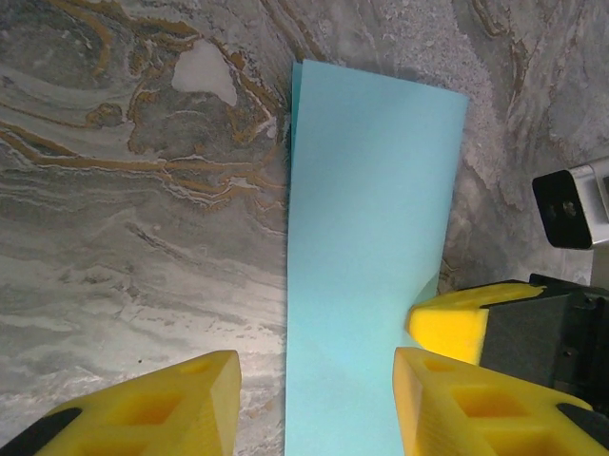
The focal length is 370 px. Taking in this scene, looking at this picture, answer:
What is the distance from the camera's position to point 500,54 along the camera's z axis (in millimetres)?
213

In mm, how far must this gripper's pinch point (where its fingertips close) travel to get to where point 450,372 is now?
33

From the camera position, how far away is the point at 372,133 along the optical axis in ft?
0.539

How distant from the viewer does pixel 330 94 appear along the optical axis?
149 millimetres

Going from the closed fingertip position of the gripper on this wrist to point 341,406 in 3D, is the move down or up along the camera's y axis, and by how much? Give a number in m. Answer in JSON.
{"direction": "down", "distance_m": 0.050}

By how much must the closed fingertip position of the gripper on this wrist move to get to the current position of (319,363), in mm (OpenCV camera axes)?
(3, 25, 73)

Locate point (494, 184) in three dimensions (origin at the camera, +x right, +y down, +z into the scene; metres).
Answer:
(0.114, -0.027, 0.229)

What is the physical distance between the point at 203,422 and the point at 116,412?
15 mm

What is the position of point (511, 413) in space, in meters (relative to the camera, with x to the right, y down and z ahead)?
(0.036, 0.033, 0.066)

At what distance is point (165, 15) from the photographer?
110mm

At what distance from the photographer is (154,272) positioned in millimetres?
119

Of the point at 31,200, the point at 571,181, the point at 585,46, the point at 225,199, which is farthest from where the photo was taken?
the point at 585,46

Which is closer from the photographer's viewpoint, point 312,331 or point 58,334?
point 58,334

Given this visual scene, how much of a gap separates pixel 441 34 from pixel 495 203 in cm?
10.8

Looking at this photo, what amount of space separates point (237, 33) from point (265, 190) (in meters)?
0.054

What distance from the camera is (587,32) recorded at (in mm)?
275

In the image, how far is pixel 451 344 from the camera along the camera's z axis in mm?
174

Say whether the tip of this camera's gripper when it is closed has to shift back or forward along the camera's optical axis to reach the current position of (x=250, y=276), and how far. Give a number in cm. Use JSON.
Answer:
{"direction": "forward", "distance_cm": 4.7}

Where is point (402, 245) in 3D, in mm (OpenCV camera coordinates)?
(46, 8, 186)

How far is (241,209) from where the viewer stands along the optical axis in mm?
134

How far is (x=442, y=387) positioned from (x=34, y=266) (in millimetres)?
106

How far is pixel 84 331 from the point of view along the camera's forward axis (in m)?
0.110

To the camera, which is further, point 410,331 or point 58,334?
point 410,331

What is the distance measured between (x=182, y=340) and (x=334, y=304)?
67 mm

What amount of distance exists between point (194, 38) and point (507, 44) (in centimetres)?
18.8

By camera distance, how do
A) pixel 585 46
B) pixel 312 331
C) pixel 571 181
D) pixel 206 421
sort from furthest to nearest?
pixel 585 46, pixel 571 181, pixel 312 331, pixel 206 421
